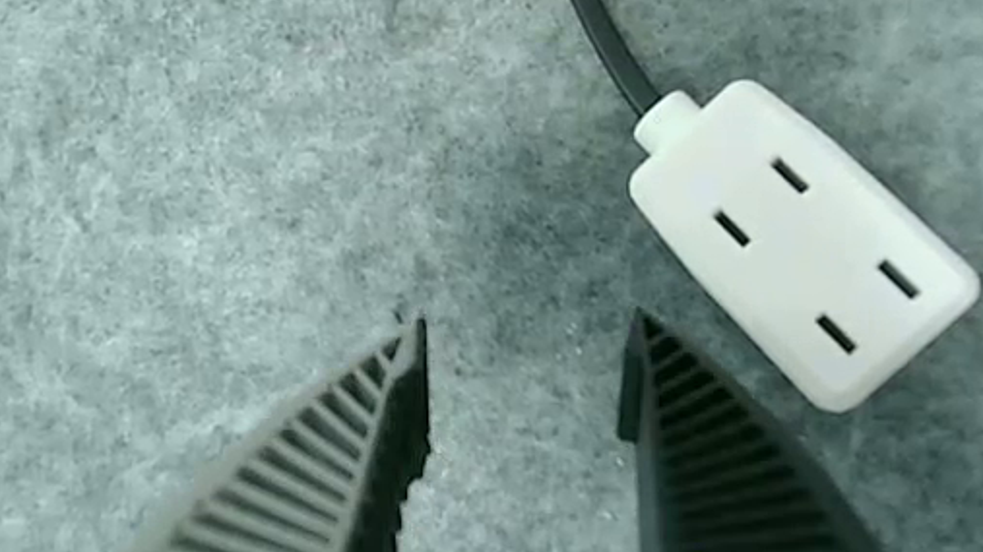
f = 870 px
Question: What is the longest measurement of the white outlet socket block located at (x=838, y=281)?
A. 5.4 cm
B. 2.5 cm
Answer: A

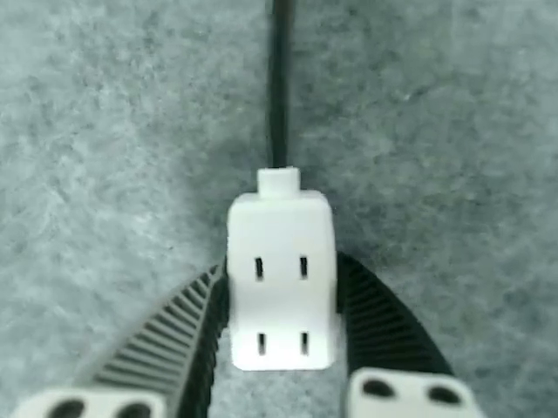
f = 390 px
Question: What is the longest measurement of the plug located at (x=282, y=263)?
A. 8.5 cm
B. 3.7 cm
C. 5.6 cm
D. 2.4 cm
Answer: C

